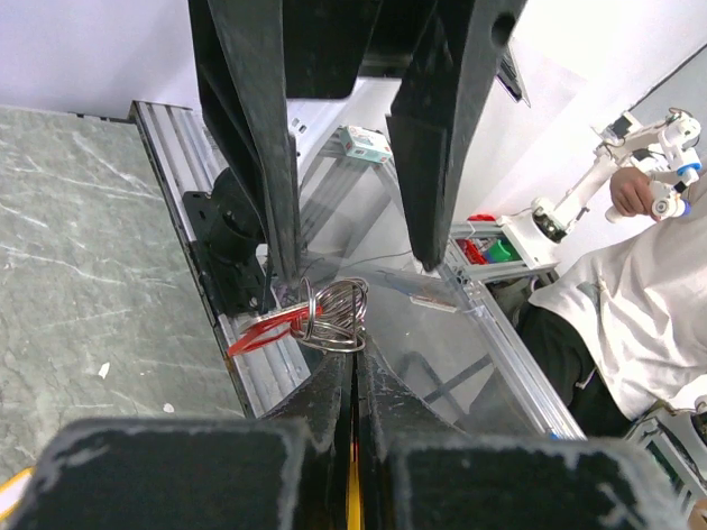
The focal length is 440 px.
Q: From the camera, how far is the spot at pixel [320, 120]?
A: 458 millimetres from the camera.
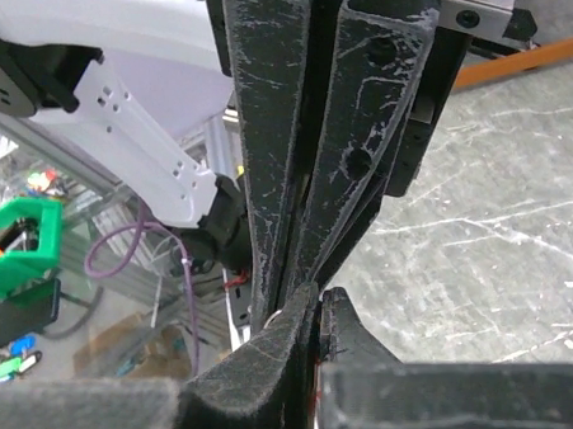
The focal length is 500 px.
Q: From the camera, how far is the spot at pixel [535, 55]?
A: 571 millimetres from the camera.
